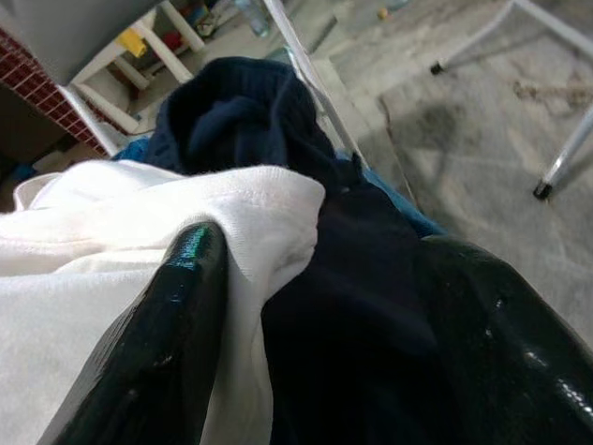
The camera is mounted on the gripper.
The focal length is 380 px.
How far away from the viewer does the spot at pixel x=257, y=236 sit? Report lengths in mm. Approx. 90 millimetres
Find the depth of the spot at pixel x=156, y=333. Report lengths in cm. Approx. 6.0 centimetres
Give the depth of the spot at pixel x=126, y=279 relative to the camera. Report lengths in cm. Approx. 10.1 centimetres
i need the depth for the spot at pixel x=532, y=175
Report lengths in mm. Approx. 787 millimetres
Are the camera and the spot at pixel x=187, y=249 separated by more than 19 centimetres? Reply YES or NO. NO
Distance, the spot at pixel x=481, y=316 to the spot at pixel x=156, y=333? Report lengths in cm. Approx. 5.5 centimetres
